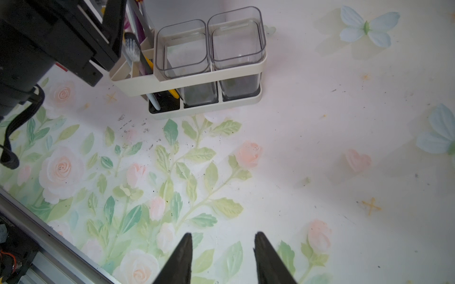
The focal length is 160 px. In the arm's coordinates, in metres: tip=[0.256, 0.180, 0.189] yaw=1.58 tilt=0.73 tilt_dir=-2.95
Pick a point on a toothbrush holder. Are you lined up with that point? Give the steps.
Toothbrush holder: at (187, 82)
Where the gripper would land if lowered vertically: (241, 209)
Offset right in the picture ≈ -0.071 m
Offset up in the picture ≈ 0.174 m
Picture right, in the arm's axes = (cos(yaw), sin(yaw)) = (cos(1.58), sin(1.58)) = (-0.009, 1.000)
Picture up, in the arm's axes = (-sin(yaw), cos(yaw)) = (-1.000, -0.009)
Move = offset right × picture right + offset up × picture up = -0.071 × (-0.009, 1.000) + 0.174 × (-1.000, -0.009) = (-0.173, -0.073) m
Target = tip + move = (0.256, 0.180) + (-0.173, -0.073) = (0.083, 0.107) m
Distance to move = √((-0.173)² + (-0.073)²) = 0.188 m
Lined up (within 0.02 m)? 0.188 ≥ 0.02, so no
